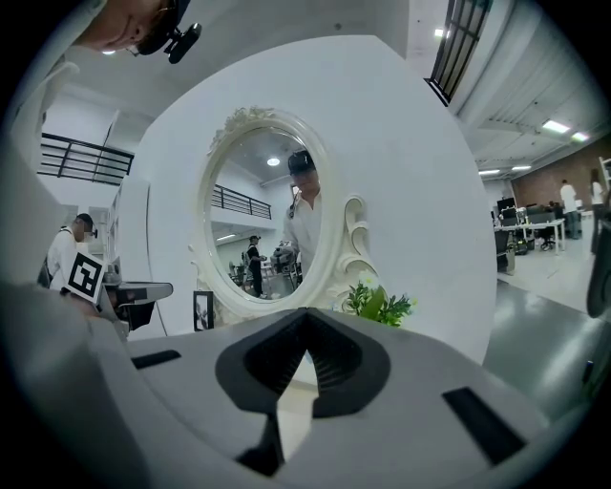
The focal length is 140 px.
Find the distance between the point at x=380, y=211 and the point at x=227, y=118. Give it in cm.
I get 61.0 centimetres.
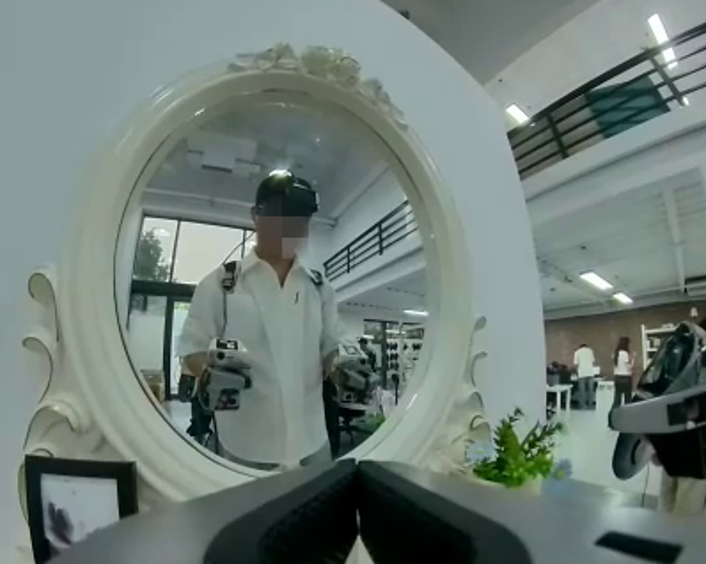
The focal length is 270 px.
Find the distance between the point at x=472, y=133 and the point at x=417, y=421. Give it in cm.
I get 74.0 centimetres.
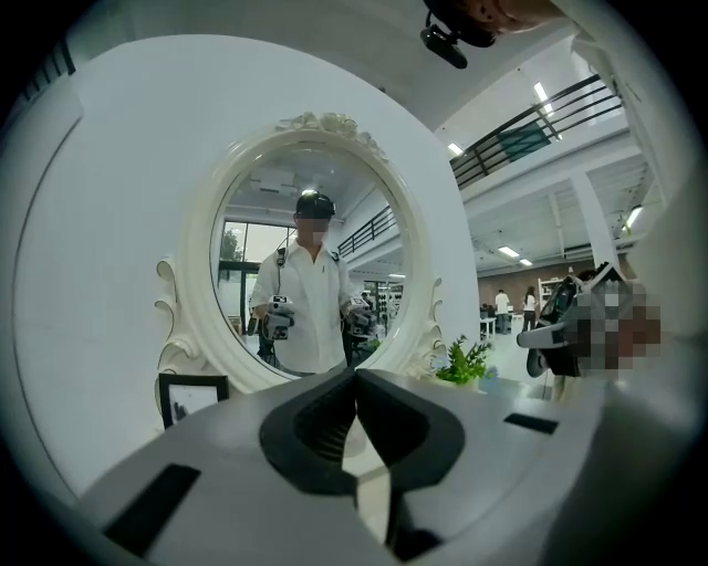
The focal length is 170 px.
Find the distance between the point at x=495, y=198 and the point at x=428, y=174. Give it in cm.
I get 239.3 centimetres.
